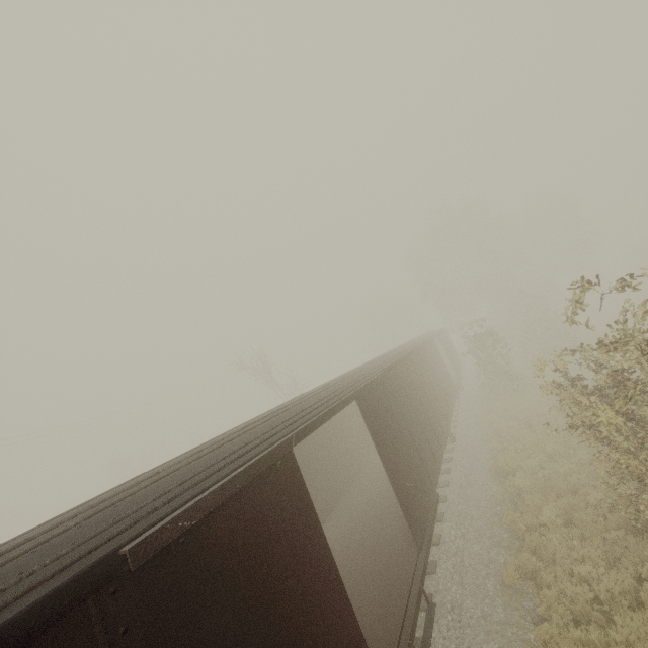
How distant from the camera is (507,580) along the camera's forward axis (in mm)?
6926

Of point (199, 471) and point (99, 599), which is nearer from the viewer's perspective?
point (99, 599)

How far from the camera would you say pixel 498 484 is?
10875 millimetres

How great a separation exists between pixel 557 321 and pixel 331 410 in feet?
91.7

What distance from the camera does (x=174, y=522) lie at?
8.82 feet

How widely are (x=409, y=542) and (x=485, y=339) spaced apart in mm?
16665

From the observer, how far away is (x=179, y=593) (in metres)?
2.63

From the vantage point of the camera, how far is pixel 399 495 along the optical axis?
6.88 metres

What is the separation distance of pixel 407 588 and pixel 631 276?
6323 millimetres

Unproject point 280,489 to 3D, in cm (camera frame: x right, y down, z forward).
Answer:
(-54, 207, 405)

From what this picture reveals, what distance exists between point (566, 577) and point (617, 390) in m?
3.90

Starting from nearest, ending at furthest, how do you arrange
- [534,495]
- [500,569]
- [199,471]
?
[199,471] → [500,569] → [534,495]

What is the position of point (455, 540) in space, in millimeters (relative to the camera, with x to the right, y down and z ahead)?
(3506, 5781, 8664)

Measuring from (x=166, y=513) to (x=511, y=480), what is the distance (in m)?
11.6

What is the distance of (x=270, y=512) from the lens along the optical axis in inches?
148

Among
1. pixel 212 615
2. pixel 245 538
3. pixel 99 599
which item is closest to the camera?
pixel 99 599

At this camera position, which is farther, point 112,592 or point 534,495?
point 534,495

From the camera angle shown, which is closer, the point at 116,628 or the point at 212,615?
the point at 116,628

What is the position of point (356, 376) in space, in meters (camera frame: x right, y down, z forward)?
(0.94, 1.49, 9.24)

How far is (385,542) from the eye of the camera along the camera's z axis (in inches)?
295
